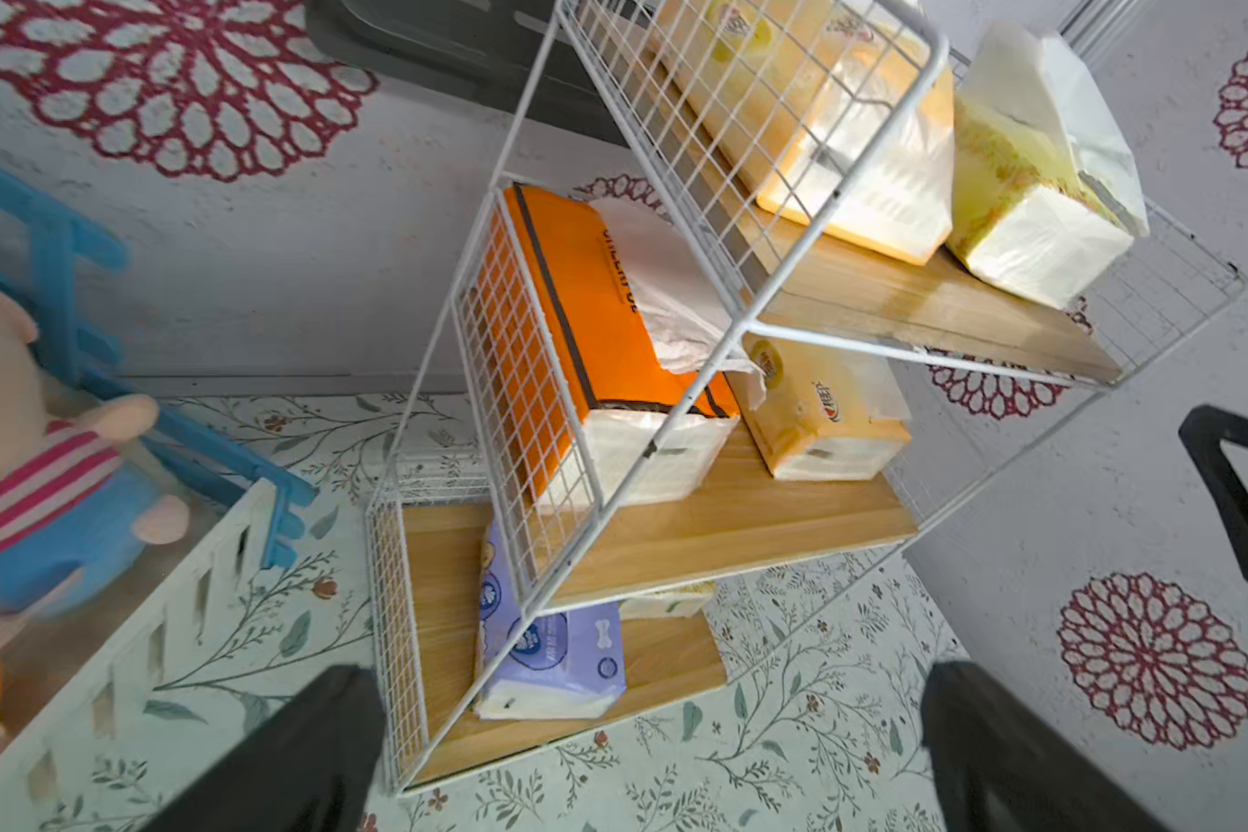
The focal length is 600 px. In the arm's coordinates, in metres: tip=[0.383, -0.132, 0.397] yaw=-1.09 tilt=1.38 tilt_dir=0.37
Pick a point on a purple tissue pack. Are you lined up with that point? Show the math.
Purple tissue pack: pixel (562, 670)
Where the gripper would land if it went straight down: below the picture
Error right in the picture ≈ 0.099 m
Error up in the picture ≈ 0.156 m
Picture right, in the arm's axes = (cos(yaw), sin(yaw)) = (cos(-1.09), sin(-1.09)) = (0.462, -0.887)
Picture up, in the arm's axes = (-sin(yaw), cos(yaw)) = (0.887, 0.462)
Move = error right × picture right + error up × picture up = 0.099 × (0.462, -0.887) + 0.156 × (0.887, 0.462) = (0.184, -0.016) m
Target = tip + move = (0.383, -0.132) + (0.184, -0.016) = (0.567, -0.148) m
Length of the move = √(0.184² + (-0.016)²) = 0.185 m
Lined up (within 0.02 m)? 0.185 ≥ 0.02, so no
